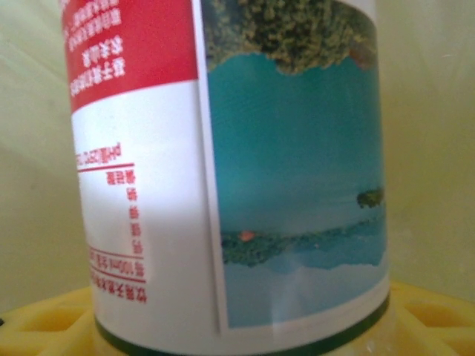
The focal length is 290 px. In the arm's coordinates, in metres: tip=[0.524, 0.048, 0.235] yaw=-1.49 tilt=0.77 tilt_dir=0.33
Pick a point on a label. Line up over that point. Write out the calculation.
Label: pixel (226, 127)
Where the gripper would land: (243, 289)
Offset right in the picture ≈ 0.009 m, ignoring height (the point only appears left of the landing spot because of the viewpoint)
Offset up in the picture ≈ 0.030 m
Picture right, in the arm's axes = (cos(yaw), sin(yaw)) = (cos(-1.49), sin(-1.49)) = (0.081, -0.997)
Picture up, in the arm's axes = (-sin(yaw), cos(yaw)) = (0.997, 0.081)
Move = offset right · picture right + offset up · picture up = 0.009 · (0.081, -0.997) + 0.030 · (0.997, 0.081) = (0.031, -0.007) m
New position = tip + move = (0.524, 0.048) + (0.031, -0.007) = (0.555, 0.041) m
Length of the move = √(0.031² + (-0.007)²) = 0.032 m
Lined up before the move (within 0.02 m)? 0.032 ≥ 0.02, so no
